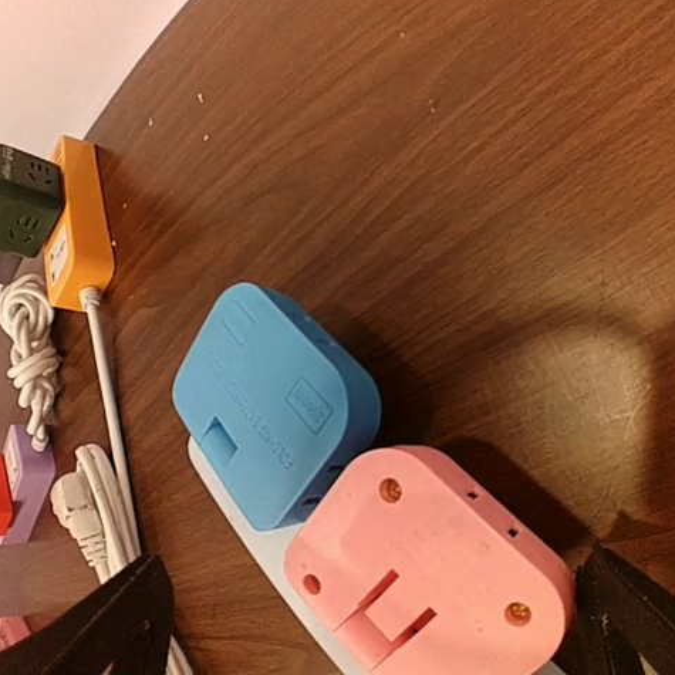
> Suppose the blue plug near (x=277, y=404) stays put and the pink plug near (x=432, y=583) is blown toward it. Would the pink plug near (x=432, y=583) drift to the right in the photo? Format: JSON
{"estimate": "no"}
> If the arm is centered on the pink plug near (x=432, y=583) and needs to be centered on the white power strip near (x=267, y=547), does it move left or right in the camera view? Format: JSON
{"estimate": "left"}
